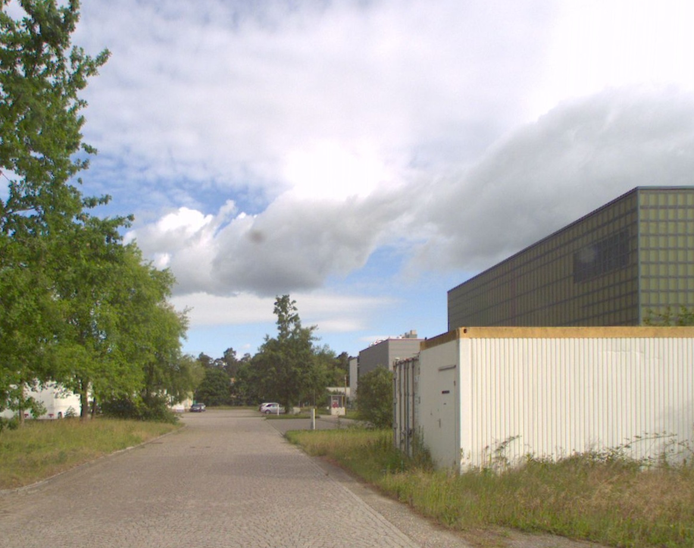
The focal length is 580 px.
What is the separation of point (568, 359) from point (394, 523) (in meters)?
5.54

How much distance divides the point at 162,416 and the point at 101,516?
97.0 ft

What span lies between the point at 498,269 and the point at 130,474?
3326 cm

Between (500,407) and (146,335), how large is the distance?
69.4 ft

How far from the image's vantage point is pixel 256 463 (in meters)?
13.5

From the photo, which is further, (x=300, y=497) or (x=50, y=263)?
(x=50, y=263)

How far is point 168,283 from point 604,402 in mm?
23827

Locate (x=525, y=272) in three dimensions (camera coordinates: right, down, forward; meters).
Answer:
(10.15, 0.22, 37.44)

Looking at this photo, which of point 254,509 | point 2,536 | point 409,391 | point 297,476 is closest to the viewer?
point 2,536

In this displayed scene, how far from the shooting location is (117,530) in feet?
20.0

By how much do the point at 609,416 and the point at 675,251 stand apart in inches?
764

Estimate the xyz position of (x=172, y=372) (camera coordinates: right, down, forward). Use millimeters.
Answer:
(-11459, 6122, 36028)

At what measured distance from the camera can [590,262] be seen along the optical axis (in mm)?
31191

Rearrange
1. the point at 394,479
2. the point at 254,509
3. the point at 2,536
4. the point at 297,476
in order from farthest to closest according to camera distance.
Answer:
the point at 297,476, the point at 394,479, the point at 254,509, the point at 2,536

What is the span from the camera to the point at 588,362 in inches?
434

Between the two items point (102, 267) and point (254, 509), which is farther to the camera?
point (102, 267)

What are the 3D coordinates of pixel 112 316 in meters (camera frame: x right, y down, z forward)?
(-10.95, 1.77, 25.59)

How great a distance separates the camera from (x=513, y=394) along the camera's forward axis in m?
10.7

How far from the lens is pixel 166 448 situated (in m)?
18.5

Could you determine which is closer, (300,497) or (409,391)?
(300,497)

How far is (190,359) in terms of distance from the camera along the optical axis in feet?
115

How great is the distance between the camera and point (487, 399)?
10.6 meters

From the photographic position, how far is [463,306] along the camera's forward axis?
46.8m
